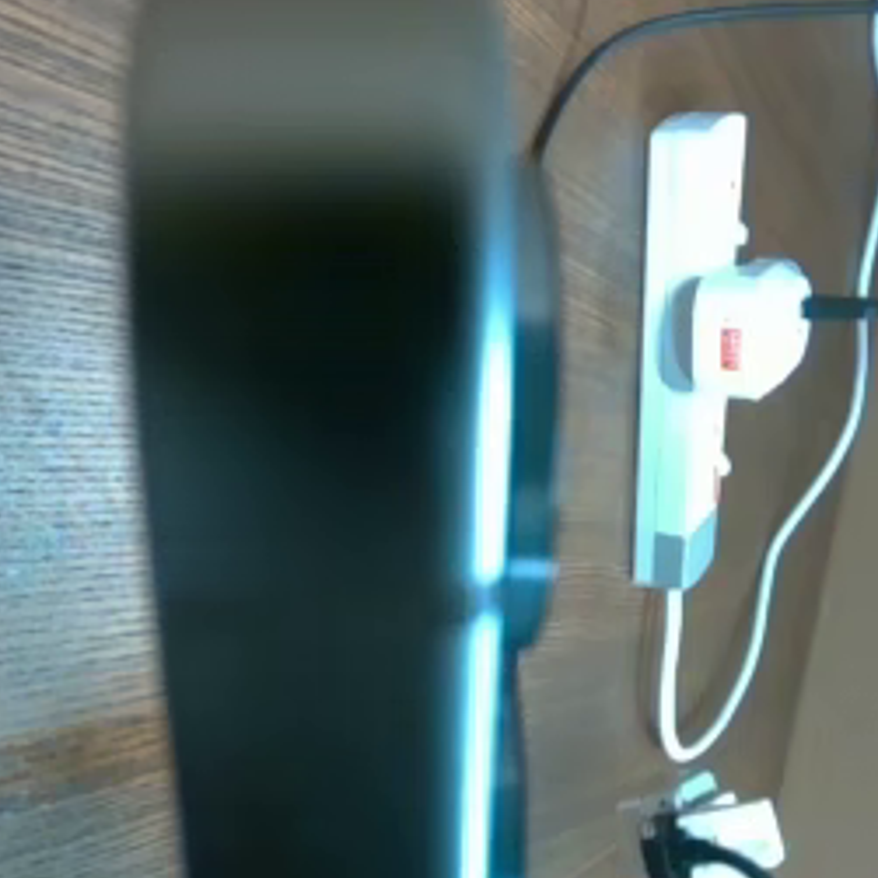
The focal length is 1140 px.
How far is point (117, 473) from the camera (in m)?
0.240
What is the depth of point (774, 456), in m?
0.706
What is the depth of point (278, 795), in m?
0.052
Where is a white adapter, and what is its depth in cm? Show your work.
Position in the image: (722, 309)
Opposite edges: (640, 349), (797, 354)
Span in pixels = √((797 - 640)² + (354 - 349)²) = 157 px
True span ≈ 6.3 cm
Distance = focal length · true span / span in pixels = 1140 · 6.3 / 157 = 45.7 cm
